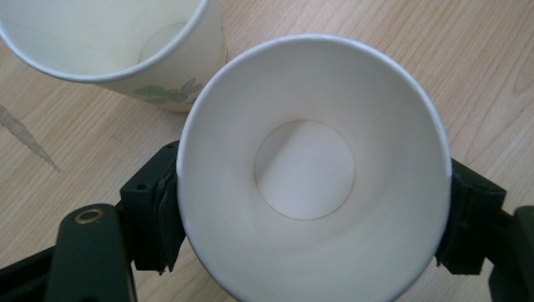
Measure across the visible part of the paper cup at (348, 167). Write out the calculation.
Actual span ≈ 7.4 cm
Edges: (178, 167), (450, 167)
Span in the image = 450 − 178 = 272 px
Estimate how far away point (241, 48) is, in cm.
16.0
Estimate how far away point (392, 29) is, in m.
0.158
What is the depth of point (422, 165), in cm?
8.0
